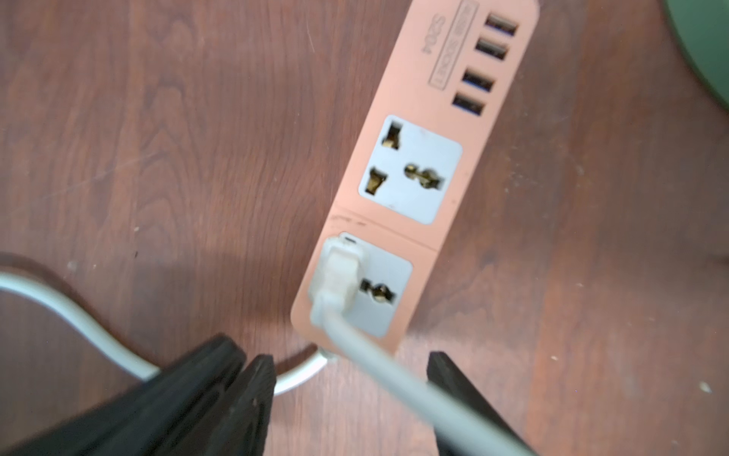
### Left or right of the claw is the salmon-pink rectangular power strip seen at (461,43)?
right

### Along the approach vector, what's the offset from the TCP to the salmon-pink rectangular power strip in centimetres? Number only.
5.5

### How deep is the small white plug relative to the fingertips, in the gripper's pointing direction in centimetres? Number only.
1.2

